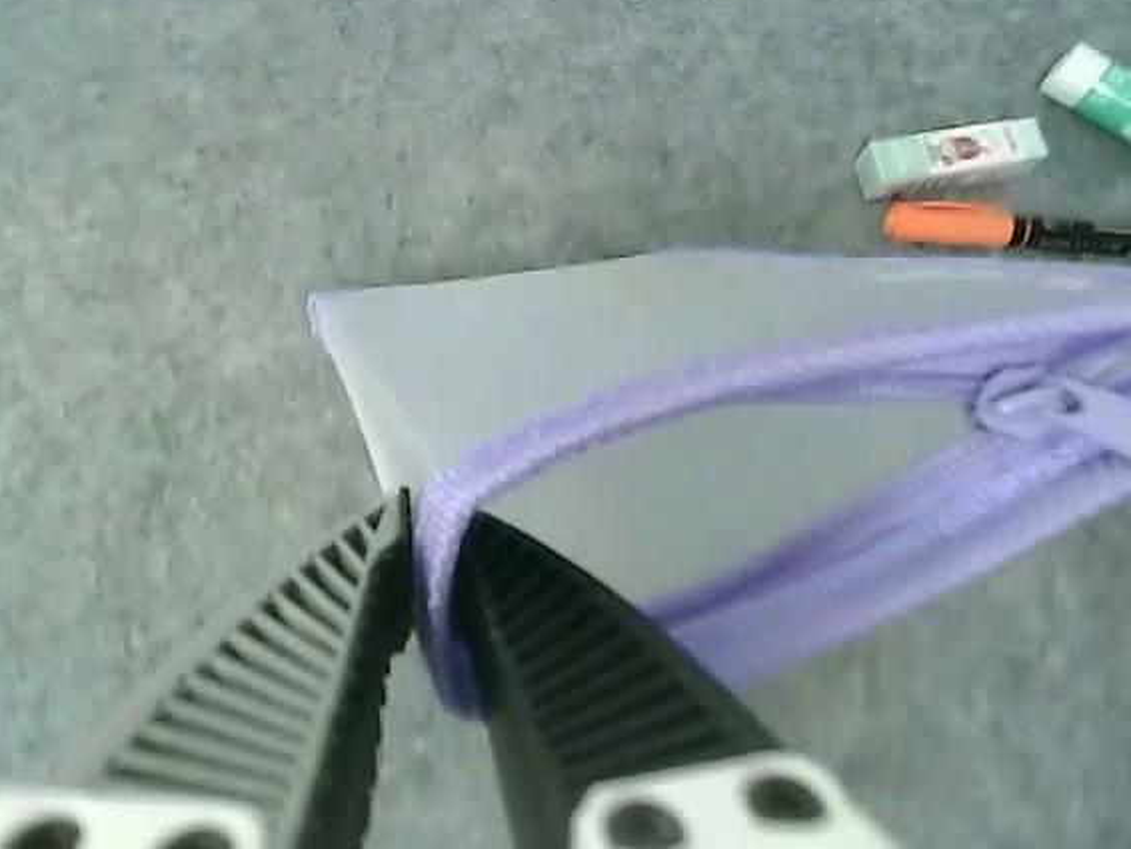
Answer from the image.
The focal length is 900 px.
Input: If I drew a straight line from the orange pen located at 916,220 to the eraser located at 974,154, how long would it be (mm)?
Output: roughly 30 mm
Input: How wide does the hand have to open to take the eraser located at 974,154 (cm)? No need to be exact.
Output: roughly 2 cm
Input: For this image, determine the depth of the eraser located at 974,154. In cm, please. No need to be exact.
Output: roughly 31 cm
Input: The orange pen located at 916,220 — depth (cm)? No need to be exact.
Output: roughly 31 cm
